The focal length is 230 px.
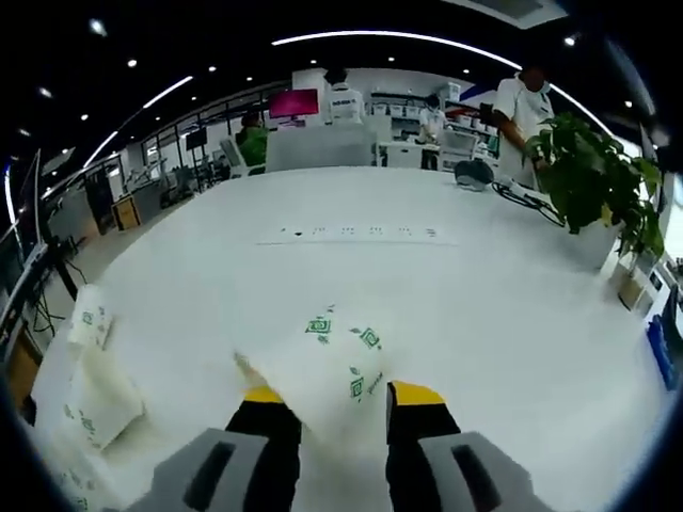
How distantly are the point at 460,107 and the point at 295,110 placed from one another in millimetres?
3644

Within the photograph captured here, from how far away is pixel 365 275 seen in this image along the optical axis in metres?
0.25

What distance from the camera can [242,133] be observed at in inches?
63.63

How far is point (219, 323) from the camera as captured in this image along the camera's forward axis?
7.68 inches

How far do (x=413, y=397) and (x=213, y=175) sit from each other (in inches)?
195.84

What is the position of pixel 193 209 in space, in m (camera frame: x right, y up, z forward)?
(-0.444, 0.190, 0.543)

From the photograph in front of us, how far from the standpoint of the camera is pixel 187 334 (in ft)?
0.60

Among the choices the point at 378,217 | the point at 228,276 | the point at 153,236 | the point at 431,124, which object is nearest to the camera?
the point at 228,276

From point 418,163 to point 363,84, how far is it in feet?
8.67

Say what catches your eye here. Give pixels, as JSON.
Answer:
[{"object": "potted plant", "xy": [598, 187]}]

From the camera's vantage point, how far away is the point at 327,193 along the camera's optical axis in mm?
510

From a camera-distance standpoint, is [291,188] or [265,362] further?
[291,188]

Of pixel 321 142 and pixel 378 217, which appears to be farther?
pixel 321 142

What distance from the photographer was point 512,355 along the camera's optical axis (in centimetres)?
14.5

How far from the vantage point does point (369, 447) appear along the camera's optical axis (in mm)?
107

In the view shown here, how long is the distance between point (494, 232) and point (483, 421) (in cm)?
33.4

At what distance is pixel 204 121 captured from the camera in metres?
3.54

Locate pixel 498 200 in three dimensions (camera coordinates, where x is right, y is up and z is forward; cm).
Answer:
(43.5, 20.5, 49.2)
